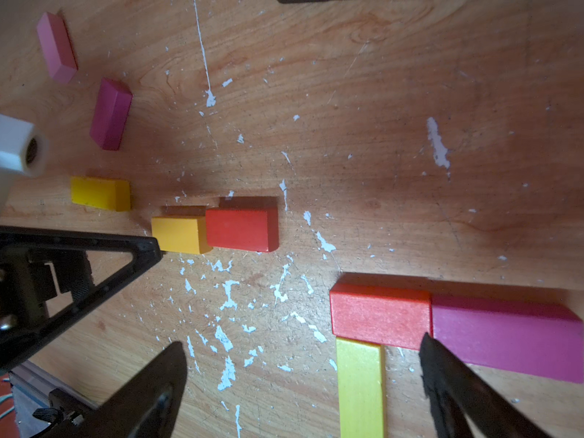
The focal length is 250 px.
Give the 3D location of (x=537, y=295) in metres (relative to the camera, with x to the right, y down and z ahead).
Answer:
(0.126, 0.037, 0.120)

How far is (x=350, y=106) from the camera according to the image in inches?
6.08

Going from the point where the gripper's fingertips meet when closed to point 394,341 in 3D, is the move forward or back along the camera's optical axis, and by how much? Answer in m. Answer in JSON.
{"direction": "forward", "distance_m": 0.048}

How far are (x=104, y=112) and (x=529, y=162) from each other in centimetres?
34.4

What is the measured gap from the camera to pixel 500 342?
0.388 feet

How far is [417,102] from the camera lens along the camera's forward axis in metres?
0.14

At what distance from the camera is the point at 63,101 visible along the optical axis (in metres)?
0.32

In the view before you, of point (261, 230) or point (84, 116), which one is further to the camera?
point (84, 116)

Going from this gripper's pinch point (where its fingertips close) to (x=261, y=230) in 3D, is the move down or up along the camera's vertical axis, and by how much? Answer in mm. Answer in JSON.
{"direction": "up", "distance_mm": 41}

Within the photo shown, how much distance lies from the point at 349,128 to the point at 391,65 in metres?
0.04

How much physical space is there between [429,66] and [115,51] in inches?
11.97

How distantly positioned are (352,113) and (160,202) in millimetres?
204

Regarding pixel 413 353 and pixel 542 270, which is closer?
pixel 542 270

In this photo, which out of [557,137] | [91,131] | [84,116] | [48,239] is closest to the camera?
[557,137]

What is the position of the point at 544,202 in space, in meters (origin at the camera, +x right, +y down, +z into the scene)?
(0.125, -0.008, 0.115)

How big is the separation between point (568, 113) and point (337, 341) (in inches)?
6.52

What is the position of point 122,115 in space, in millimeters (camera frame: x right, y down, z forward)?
(-173, -99, 258)

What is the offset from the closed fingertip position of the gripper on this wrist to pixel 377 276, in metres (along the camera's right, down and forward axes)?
(0.050, -0.014, 0.062)

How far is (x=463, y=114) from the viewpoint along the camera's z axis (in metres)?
0.13

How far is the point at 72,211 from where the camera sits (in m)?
0.34

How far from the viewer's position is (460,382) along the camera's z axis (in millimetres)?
71

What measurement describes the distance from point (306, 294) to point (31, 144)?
0.18 m

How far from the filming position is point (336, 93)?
15.8 centimetres

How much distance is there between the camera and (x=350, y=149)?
158 millimetres

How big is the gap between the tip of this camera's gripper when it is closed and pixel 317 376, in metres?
0.11

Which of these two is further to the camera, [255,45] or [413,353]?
[255,45]

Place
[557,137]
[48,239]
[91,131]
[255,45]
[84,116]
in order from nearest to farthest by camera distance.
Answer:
[557,137], [48,239], [255,45], [91,131], [84,116]
